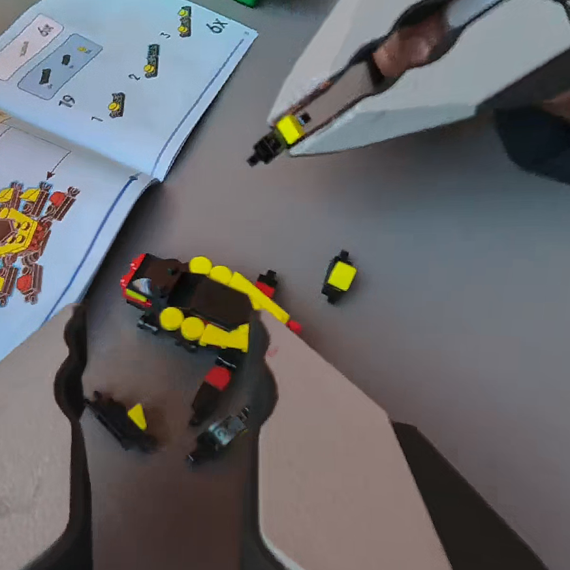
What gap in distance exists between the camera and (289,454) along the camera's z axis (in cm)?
8.5

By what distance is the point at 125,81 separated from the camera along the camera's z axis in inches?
10.22

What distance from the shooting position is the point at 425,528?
7.5 cm

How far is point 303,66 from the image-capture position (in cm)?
20.0

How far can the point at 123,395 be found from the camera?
174mm

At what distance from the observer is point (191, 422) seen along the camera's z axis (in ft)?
0.575
